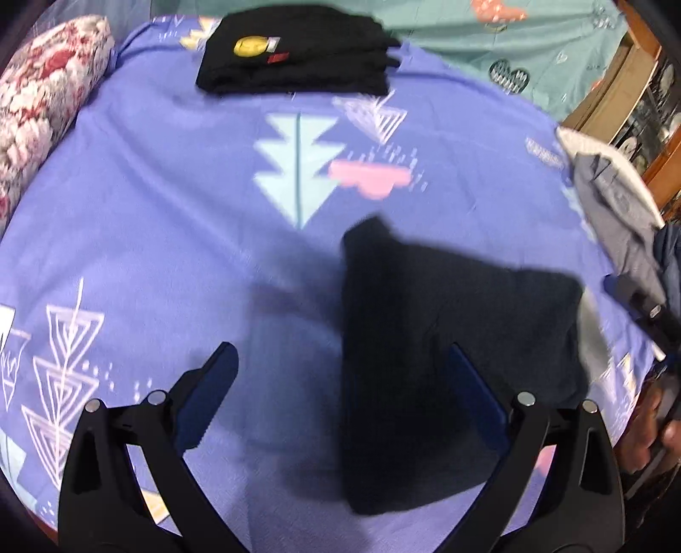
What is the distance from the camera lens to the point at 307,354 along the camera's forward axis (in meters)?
0.17

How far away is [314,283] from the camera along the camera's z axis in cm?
19.6

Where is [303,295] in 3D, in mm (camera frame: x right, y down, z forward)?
(-27, 18, 189)

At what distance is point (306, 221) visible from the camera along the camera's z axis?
0.721 ft

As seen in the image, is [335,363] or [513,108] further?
[513,108]

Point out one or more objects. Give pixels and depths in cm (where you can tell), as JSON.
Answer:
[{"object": "floral pillow", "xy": [43, 106]}, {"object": "purple patterned bed sheet", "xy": [170, 213], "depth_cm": 19.4}]

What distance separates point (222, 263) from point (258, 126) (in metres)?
0.17

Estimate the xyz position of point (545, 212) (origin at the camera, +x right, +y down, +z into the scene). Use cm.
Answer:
(34.4, -9.9, 33.0)

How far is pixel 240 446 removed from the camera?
0.13 m

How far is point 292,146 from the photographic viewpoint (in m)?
0.25

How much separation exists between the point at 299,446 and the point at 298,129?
1.008 ft

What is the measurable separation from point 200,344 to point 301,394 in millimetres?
77

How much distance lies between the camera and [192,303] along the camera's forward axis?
0.17m

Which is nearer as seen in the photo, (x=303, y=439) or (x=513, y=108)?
(x=303, y=439)

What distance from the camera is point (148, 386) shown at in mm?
131

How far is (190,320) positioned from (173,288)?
0.03 meters

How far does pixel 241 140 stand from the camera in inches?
9.55

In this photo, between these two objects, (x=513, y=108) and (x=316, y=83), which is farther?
(x=513, y=108)
